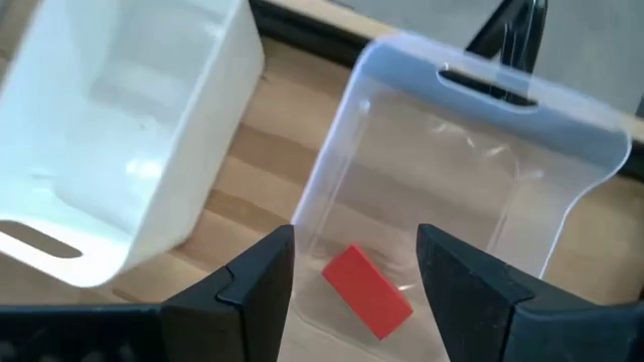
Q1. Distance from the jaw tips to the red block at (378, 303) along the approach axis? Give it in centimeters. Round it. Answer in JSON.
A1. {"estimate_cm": 9}

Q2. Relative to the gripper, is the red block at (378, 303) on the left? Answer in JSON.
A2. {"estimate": false}

